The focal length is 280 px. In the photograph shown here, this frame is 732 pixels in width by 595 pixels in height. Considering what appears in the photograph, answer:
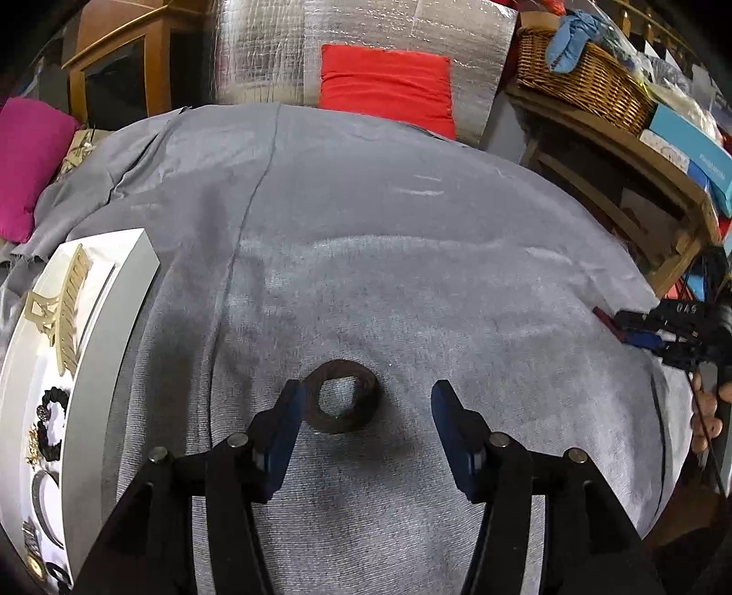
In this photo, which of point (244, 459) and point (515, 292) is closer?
point (244, 459)

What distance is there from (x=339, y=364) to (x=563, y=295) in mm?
235

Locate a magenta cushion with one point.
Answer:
[26, 160]

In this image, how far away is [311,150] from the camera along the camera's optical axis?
17.16 inches

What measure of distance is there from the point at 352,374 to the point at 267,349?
0.199 feet

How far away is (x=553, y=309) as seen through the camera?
0.737 ft

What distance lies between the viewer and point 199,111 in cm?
39.8

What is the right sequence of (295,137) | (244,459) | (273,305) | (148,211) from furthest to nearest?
(295,137) > (148,211) > (273,305) > (244,459)

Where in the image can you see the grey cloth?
(366,237)

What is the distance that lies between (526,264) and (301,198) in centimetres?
26.3

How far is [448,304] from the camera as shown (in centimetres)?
21.5

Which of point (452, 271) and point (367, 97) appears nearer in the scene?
point (452, 271)

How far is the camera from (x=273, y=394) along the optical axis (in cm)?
15.1

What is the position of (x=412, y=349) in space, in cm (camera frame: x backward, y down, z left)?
(-18.5, 2.4, -3.2)

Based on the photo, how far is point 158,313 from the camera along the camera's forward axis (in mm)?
149

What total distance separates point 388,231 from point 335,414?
0.624 ft

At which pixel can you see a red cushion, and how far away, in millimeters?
(389, 89), 600 millimeters

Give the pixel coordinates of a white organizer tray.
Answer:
(96, 347)

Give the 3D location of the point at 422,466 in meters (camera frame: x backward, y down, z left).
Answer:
(-0.135, 0.083, -0.032)

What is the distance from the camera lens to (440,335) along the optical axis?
7.66 inches

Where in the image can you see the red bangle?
(607, 323)

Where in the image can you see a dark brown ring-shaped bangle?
(342, 396)

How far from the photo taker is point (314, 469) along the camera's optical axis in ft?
0.419
